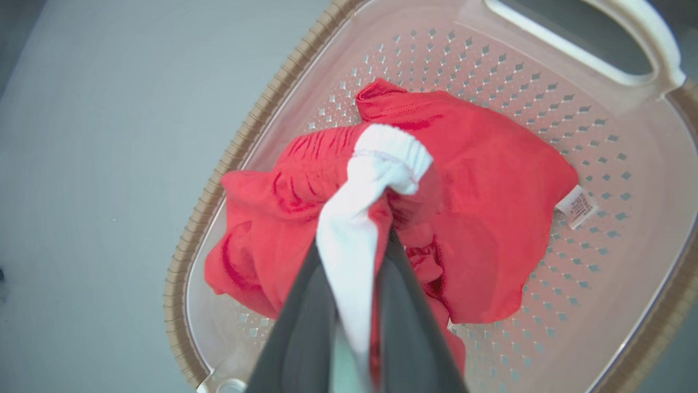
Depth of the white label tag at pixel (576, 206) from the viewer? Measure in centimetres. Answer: 22.6 cm
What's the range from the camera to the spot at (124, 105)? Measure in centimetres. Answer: 38.1 cm
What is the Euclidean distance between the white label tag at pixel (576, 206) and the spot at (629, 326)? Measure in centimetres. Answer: 11.0 cm
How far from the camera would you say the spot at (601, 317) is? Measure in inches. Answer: 6.5 in
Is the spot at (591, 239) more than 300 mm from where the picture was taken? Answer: no
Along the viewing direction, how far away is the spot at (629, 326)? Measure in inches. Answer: 5.7 in
